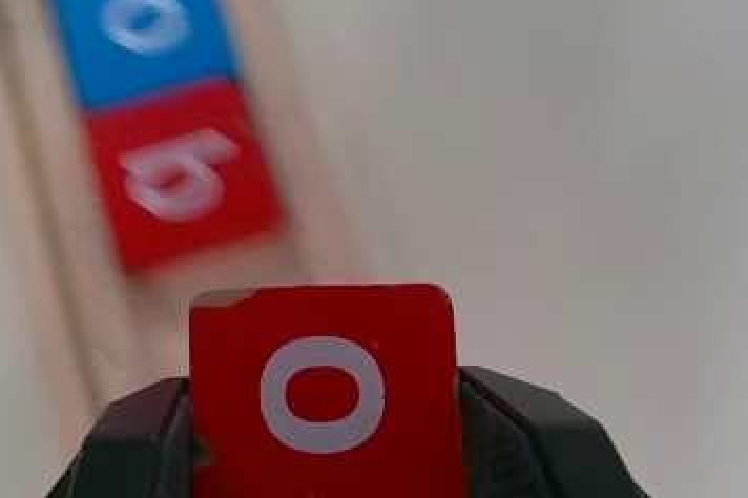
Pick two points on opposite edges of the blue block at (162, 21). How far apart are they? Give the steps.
True size ≈ 3.3 cm
Endpoints: (65, 46), (220, 7)
Apparent size = √((220 − 65)² + (46 − 7)²) = 160 px
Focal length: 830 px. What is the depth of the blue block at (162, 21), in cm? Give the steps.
Distance from the camera = focal length × true size ÷ apparent size = 830 × 3.3 ÷ 160 = 17.1 cm
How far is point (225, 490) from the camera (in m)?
0.10
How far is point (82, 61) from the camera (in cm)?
17.2
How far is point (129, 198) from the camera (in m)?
0.17
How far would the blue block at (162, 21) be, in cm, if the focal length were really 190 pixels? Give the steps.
Distance from the camera = focal length × true size ÷ apparent size = 190 × 3.3 ÷ 160 = 3.9 cm
